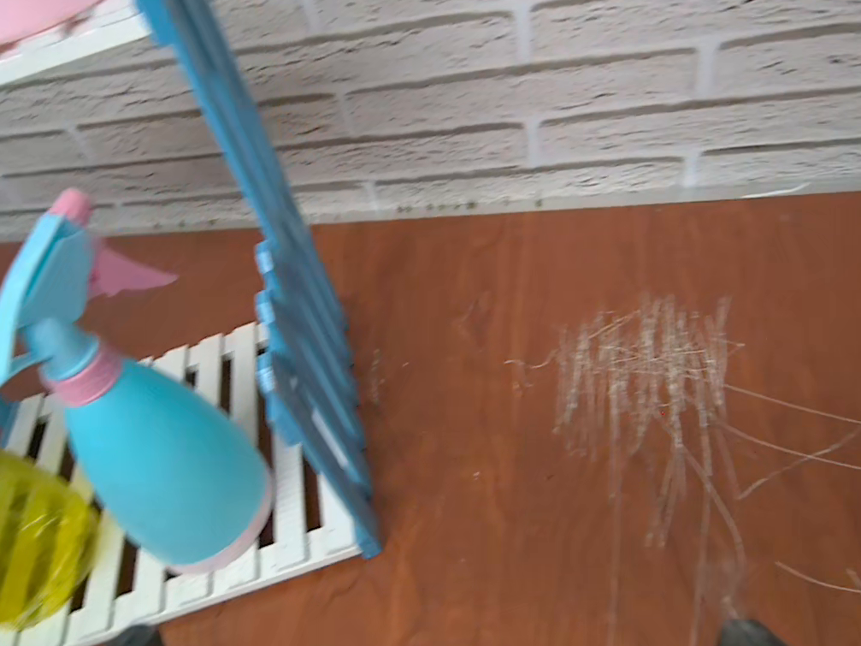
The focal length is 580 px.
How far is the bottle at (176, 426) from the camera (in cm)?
31.9
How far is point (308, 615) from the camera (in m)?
0.358
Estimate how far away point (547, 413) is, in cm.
41.2
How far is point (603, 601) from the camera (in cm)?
32.9
